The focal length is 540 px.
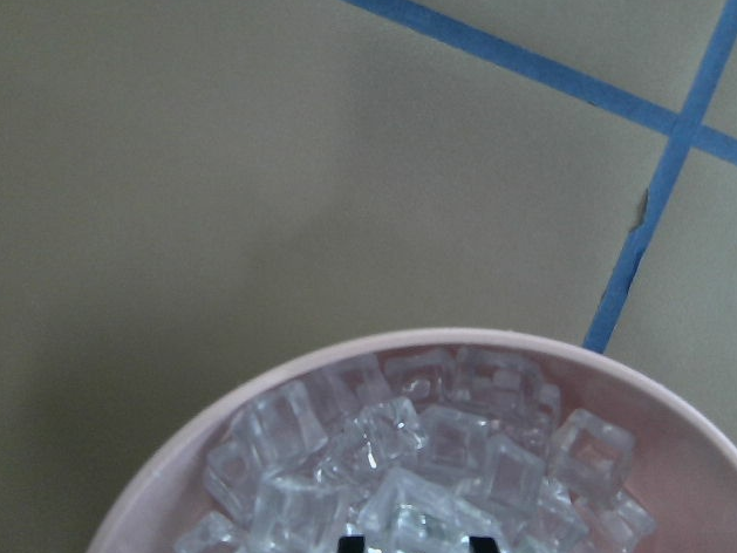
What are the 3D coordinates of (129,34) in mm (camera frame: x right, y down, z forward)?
(-95, -96, 214)

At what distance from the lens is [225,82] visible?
0.712 ft

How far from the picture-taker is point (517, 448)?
0.602 ft

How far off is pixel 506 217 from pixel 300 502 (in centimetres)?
13.6

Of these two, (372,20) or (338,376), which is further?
(372,20)

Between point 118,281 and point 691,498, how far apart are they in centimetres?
22.1

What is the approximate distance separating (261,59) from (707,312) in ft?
0.707

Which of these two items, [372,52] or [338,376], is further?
[372,52]

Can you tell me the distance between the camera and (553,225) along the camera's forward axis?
22.7 cm

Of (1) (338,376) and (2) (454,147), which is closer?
(1) (338,376)

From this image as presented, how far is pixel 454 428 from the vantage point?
18.1 centimetres

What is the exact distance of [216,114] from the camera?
8.58 inches

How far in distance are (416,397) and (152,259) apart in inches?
4.78

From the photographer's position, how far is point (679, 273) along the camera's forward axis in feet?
0.757

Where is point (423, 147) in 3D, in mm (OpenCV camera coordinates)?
(23, -53, 222)

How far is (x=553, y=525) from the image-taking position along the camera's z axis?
0.603 feet

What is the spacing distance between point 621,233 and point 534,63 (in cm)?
7.9

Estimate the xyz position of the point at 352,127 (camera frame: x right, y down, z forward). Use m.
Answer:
(-0.007, -0.061, 0.220)

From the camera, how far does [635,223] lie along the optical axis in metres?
0.228

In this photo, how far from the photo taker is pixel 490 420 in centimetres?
18.3

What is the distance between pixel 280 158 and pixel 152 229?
0.059 metres
